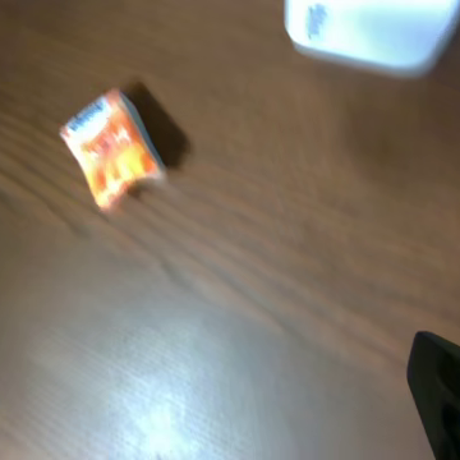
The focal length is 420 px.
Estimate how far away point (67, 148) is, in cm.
33.3
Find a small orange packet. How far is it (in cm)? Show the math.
Pixel: (104, 134)
Endpoints: (80, 165), (145, 131)
Apparent span = sqrt((145 - 80)^2 + (165 - 131)^2) = 73 px
True span: about 5.1 cm
Distance from the camera = focal length * true span / apparent span = 420 * 5.1 / 73 = 29.3 cm
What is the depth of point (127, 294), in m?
0.315
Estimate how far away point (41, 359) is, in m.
0.335
